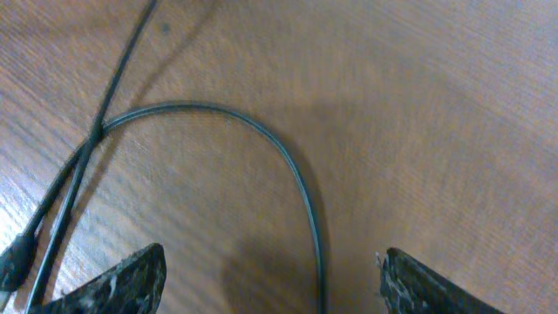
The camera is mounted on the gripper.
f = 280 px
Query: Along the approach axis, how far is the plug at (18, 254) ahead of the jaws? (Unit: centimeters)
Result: 1.4 cm more.
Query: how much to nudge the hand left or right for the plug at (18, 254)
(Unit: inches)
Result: From here, 4.1 in to the left.
